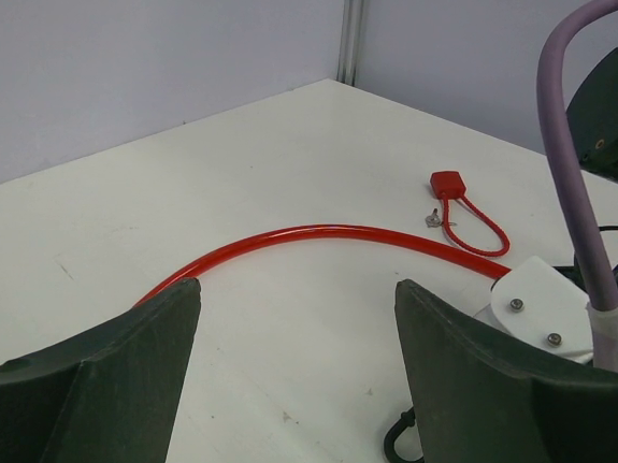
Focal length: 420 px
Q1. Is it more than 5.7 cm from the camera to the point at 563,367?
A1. yes

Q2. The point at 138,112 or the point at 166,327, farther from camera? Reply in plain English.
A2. The more distant is the point at 138,112.

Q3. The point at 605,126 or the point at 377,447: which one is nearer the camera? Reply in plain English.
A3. It's the point at 605,126.

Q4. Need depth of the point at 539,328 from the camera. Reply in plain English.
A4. Around 17.1 cm.

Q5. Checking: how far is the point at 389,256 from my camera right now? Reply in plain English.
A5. 40.8 cm, roughly.

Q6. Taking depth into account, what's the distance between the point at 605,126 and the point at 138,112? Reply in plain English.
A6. 54.6 cm or so.

